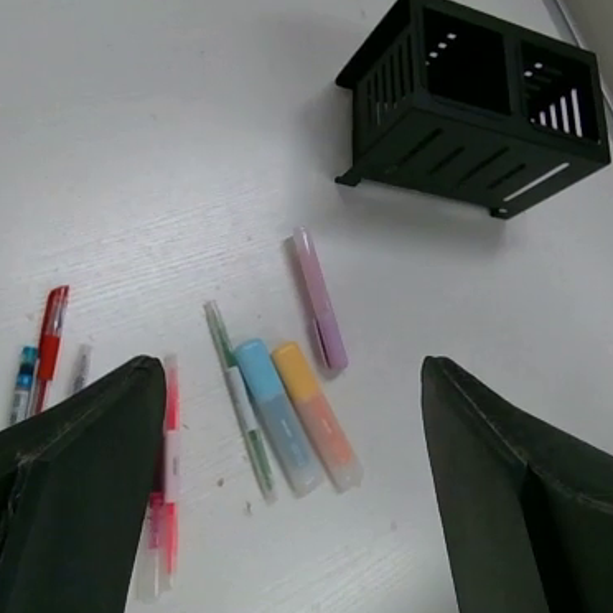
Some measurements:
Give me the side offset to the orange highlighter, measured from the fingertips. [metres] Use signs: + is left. -0.005
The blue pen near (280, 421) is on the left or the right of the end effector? left
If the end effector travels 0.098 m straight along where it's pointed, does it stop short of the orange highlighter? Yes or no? Yes
